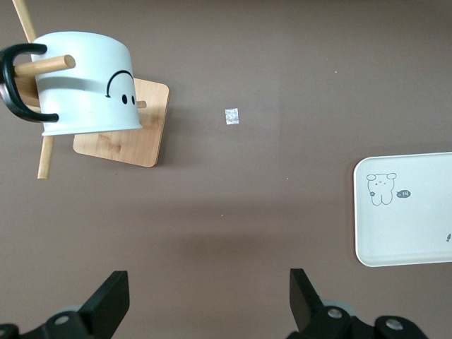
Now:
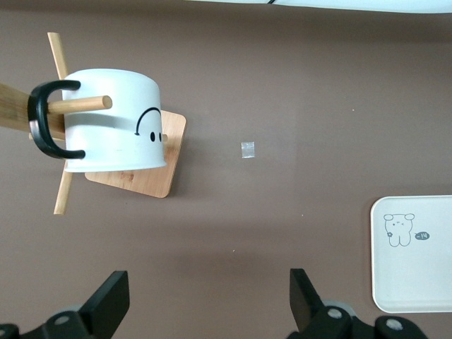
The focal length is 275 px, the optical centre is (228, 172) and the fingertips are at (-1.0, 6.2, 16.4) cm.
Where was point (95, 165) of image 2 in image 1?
[70, 127]
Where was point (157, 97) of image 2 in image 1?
[128, 60]
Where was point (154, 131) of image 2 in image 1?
[126, 93]
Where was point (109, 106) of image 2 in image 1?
[72, 66]
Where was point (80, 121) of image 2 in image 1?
[51, 85]
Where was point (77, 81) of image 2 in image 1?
[43, 45]
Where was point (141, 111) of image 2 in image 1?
[110, 73]
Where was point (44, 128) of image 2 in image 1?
[13, 91]
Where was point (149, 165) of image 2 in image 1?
[122, 127]
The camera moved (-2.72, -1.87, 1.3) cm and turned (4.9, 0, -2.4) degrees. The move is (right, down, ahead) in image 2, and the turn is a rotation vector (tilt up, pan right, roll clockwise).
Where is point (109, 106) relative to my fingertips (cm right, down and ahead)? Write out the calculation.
In image 1: (72, 66)
Lens distortion: small
Corrected for the turn = (72, 66) rotated by (-4.9, 0, 2.4) degrees = (81, 86)
Parallax in x = 81 - 109 = -28 px
Pixels from centre = 81 - 228 = -147 px
Depth = (focal length × move right - pixels from centre × move ahead) / parallax = (275 × (-2.72) - (-147) × 1.3) / (-28) = (-748 - (-191.1)) / (-28) = -556.9 / (-28) = 19.9 cm
Right of the camera = (x - centre x) × depth / focal length = (109 - 228) × 19.9 / 275 = -8.6 cm
Down from the camera = (y - centre y) × depth / focal length = (106 - 172) × 19.9 / 275 = -4.8 cm
Offset = (right, down, depth) - fingertips = (-8.6, -4.8, 19.9) - (-1.0, 6.2, 16.4) = (-7.6, -11.0, 3.5) cm
Between the fingers? no
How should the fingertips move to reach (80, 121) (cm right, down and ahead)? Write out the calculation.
In image 1: (51, 85)
Lens distortion: small
Corrected for the turn = (51, 85) rotated by (-4.9, 0, 2.4) degrees = (58, 103)
Parallax in x = 58 - 80 = -22 px
Pixels from centre = 58 - 228 = -170 px
Depth = (focal length × move right - pixels from centre × move ahead) / parallax = (275 × (-2.72) - (-170) × 1.3) / (-22) = (-748 - (-221)) / (-22) = -527 / (-22) = 24.0 cm
Right of the camera = (x - centre x) × depth / focal length = (80 - 228) × 24.0 / 275 = -12.9 cm
Down from the camera = (y - centre y) × depth / focal length = (121 - 172) × 24.0 / 275 = -4.5 cm
Offset = (right, down, depth) - fingertips = (-12.9, -4.5, 24.0) - (-1.0, 6.2, 16.4) = (-11.9, -10.7, 7.6) cm
Between the fingers? no
